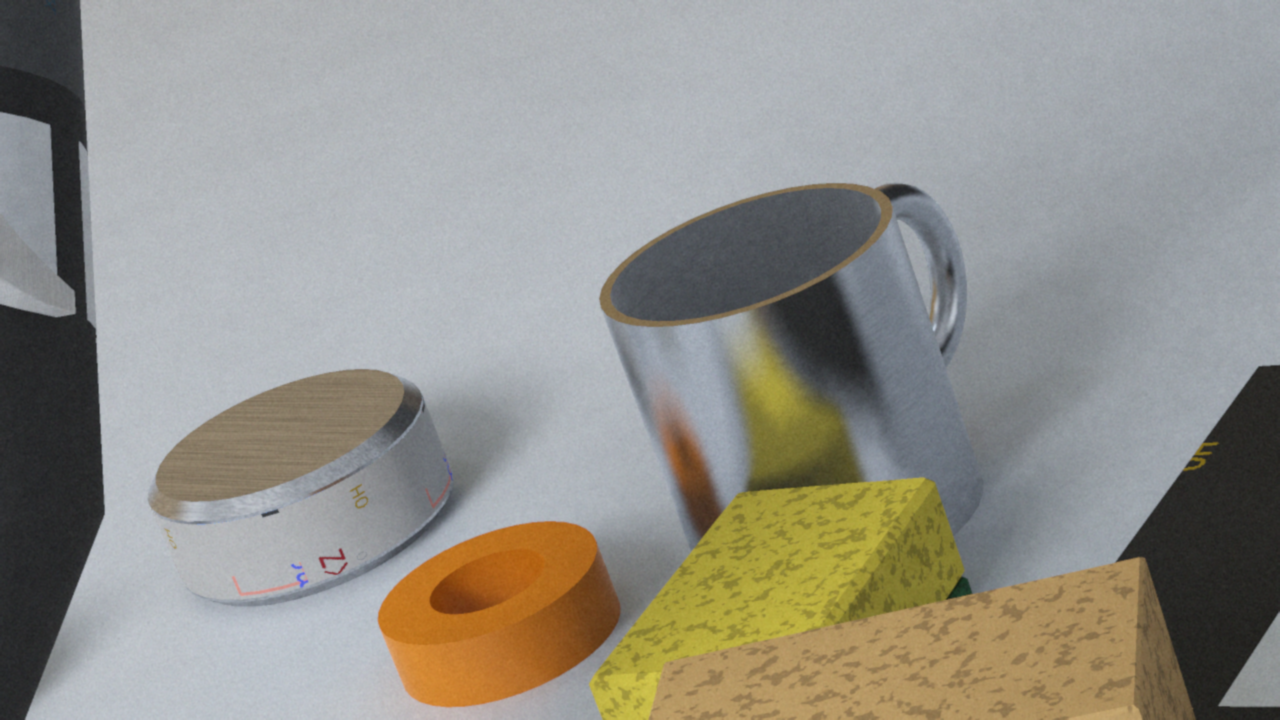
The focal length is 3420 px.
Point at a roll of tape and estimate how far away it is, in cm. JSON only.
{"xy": [499, 614], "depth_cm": 87.1}
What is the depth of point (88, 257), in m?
0.676
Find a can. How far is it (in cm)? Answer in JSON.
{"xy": [301, 488], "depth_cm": 95.5}
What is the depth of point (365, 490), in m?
0.961
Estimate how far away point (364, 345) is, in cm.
113.9
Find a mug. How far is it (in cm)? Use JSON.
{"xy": [799, 352], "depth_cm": 83.7}
